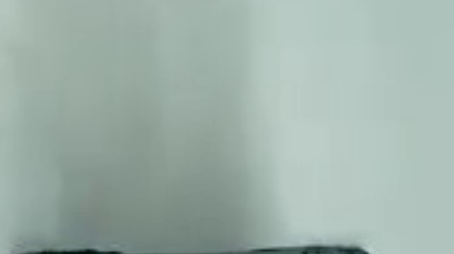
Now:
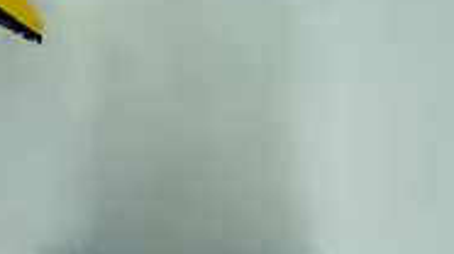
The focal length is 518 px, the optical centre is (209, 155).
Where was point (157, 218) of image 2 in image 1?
[125, 204]
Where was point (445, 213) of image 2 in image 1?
[419, 175]
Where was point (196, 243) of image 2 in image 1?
[168, 225]
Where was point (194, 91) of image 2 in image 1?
[151, 68]
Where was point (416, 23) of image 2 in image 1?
out of view
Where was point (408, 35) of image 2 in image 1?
out of view
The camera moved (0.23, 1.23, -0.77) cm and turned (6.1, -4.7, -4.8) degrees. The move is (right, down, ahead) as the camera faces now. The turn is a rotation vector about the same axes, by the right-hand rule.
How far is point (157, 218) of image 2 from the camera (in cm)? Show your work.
Same point in image 1: (125, 204)
Lens distortion: small
With the camera's turn undone = (125, 204) rotated by (-6.1, 4.7, 4.8) degrees = (161, 254)
Disparity in y = 254 - 218 = 36 px
Pixels from centre = 254 - 155 = 99 px
Depth = (focal length * move down - pixels from centre * move ahead) / disparity = (518 * 1.23 - 99 * (-0.77)) / 36 = (637.14 - (-76.23)) / 36 = 713.37 / 36 = 19.8 cm
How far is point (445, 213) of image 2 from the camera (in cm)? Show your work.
Same point in image 1: (419, 175)
Lens distortion: too large to triangulate
Depth ~ 19.1 cm
